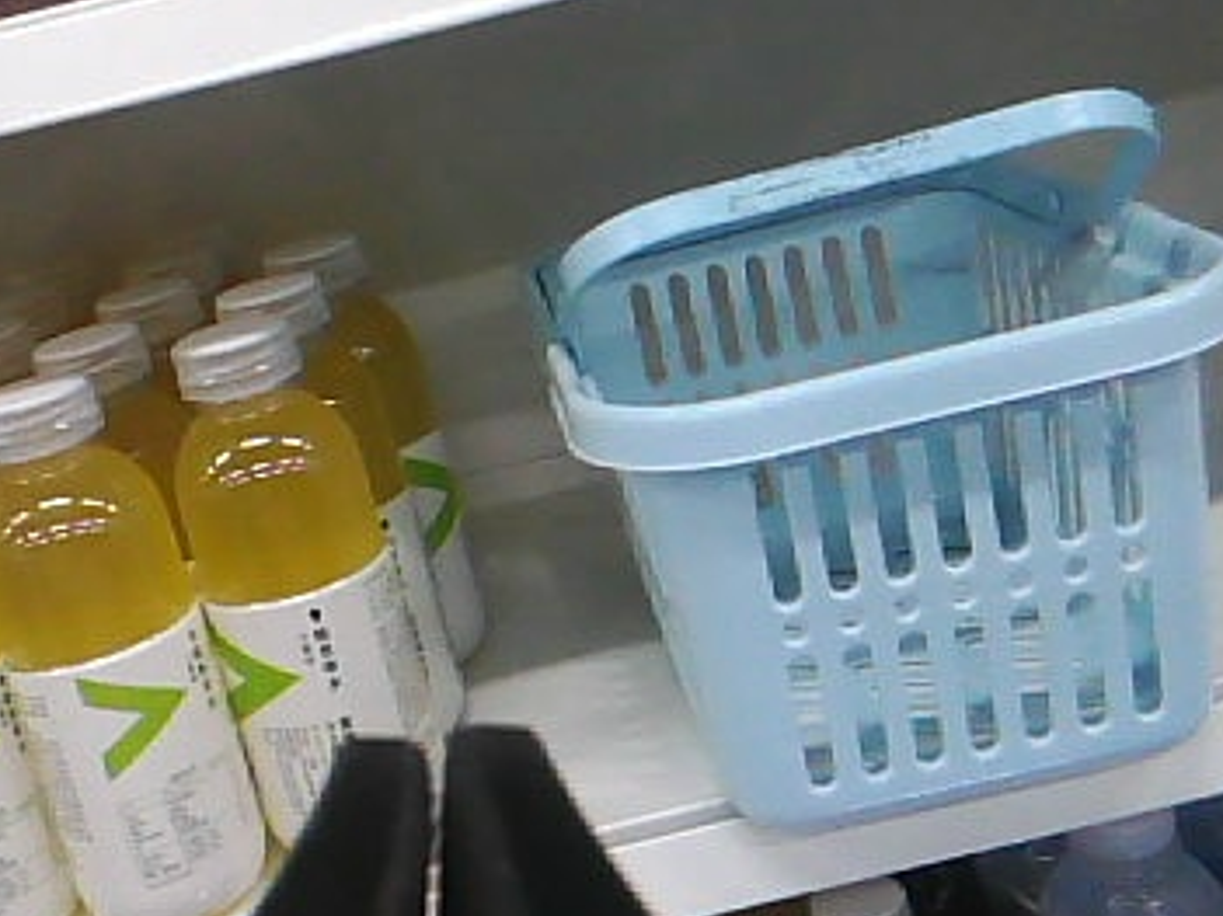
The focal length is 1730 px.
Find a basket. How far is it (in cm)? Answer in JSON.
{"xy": [928, 600], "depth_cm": 50.3}
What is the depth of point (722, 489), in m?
0.49
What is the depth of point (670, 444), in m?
0.47
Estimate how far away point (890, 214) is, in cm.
70.9
